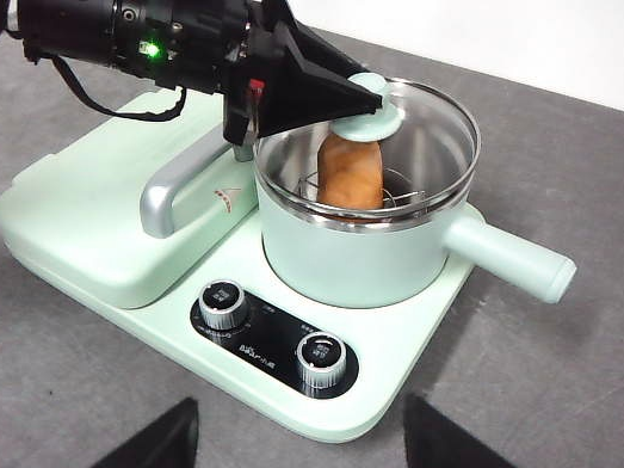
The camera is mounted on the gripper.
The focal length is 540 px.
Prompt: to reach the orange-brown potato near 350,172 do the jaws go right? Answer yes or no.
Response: Yes

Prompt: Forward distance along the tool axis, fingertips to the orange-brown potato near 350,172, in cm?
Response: 27.3 cm

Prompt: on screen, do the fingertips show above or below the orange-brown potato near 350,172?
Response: Below

